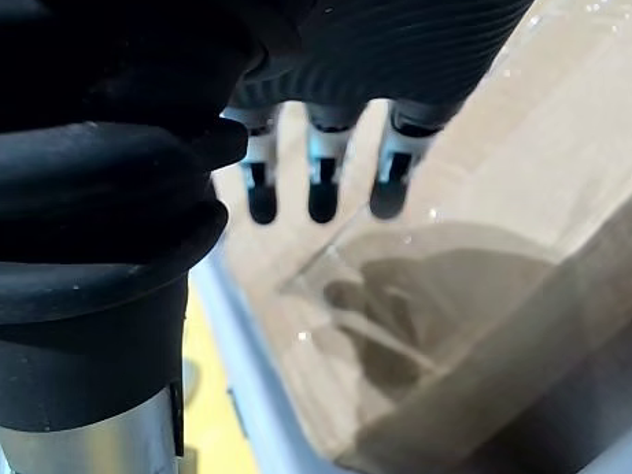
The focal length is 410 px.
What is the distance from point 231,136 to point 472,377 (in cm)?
17.9

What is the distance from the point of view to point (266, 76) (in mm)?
74

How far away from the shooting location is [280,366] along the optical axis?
0.247 metres

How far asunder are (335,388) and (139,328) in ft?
0.579

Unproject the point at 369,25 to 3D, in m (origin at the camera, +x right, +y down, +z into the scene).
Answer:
(0.009, -0.038, 0.079)

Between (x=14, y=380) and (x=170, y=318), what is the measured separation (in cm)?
2.4

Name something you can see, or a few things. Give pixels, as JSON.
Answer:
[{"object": "cardboard box", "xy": [554, 192]}]

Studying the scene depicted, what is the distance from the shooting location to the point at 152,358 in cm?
6.3

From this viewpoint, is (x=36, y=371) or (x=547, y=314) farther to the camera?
(x=547, y=314)

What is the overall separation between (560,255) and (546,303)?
0.022 meters

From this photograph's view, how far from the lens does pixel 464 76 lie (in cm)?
10.0

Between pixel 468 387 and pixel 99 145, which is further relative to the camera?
pixel 468 387

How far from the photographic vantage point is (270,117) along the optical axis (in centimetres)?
12.5

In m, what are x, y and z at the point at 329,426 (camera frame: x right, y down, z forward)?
(0.007, 0.097, 0.209)

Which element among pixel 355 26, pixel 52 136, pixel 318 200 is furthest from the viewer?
pixel 318 200

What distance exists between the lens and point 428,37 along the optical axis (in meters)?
0.085

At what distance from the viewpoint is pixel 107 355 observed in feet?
0.189

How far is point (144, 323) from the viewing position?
0.059 metres
